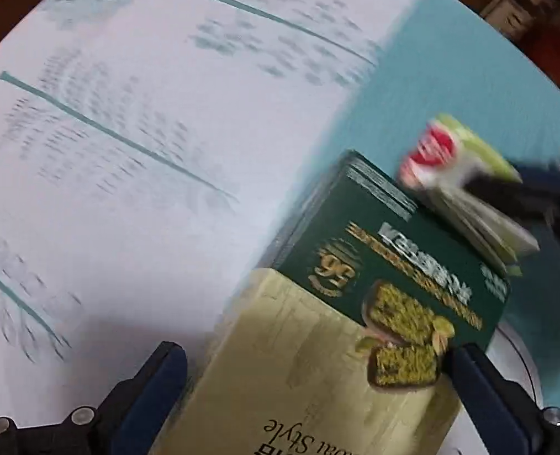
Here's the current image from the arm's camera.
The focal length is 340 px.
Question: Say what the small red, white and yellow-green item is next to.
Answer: It is next to the dark green end of the green and gold box.

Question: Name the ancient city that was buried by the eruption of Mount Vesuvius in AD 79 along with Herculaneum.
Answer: The city was Pompeii.

Question: How far are the flat-sided box seen at [329, 396] and pixel [389, 129] from each other in inches?
Answer: 4.9

Question: In terms of depth, which comes first from the camera: pixel [415, 277] or pixel [40, 132]?
Answer: pixel [415, 277]

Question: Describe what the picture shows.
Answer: A close-up from a gripper's camera shows a green and gold package with food pictured on it, near a small colourful item, with a white surface bearing blurry text and green lines behind.

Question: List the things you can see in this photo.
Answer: Green and gold box, white surface with printed text, small colourful wrapper-like item, dark gripper parts

Question: how far away is the flat-sided box seen at [329, 396] from the camera in this shot
Measure in inches.
Answer: 3.7

